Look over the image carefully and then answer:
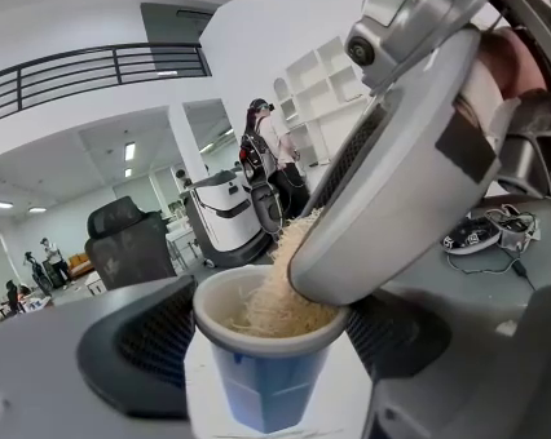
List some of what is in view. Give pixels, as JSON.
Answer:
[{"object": "scrubber", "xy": [277, 302]}, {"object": "small blue cup", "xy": [265, 373]}]

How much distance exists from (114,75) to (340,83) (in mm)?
3218

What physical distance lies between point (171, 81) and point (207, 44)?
1095 millimetres

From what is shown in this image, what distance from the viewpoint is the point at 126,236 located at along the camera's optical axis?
984 millimetres

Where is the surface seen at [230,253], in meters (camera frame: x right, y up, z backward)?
(-0.493, -0.390, -2.163)

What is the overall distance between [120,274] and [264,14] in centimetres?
316.4

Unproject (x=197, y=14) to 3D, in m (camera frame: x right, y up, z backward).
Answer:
(-2.107, 5.415, -3.233)

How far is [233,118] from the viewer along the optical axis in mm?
2957

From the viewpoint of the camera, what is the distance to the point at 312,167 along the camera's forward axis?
7.331 ft

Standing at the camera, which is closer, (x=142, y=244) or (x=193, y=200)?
(x=142, y=244)

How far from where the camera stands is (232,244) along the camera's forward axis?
215.7cm

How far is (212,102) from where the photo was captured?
118.00 inches

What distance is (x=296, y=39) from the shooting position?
1.664 meters

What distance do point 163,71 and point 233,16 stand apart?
1.501 metres

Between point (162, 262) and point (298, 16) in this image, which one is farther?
point (298, 16)

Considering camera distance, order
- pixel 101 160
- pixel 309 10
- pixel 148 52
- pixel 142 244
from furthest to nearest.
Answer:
1. pixel 101 160
2. pixel 148 52
3. pixel 309 10
4. pixel 142 244

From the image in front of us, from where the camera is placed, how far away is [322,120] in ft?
6.597

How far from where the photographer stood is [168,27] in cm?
288.3
